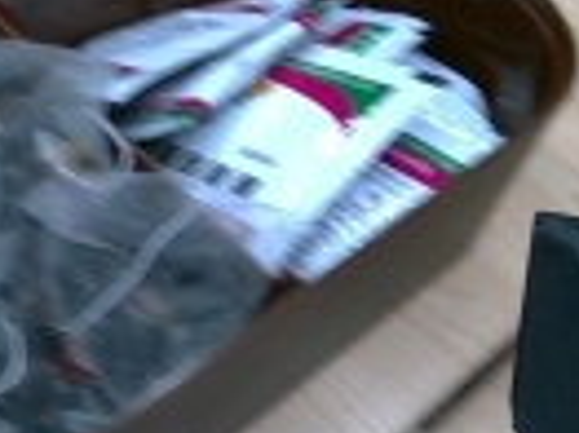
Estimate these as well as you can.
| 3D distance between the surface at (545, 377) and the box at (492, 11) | 21.0 centimetres |
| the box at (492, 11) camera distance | 29.2 centimetres |
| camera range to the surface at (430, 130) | 25.6 centimetres |
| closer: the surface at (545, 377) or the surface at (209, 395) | the surface at (545, 377) |
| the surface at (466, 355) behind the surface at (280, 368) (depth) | 4.9 centimetres |
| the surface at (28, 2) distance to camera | 26.6 centimetres |
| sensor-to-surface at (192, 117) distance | 23.9 centimetres |
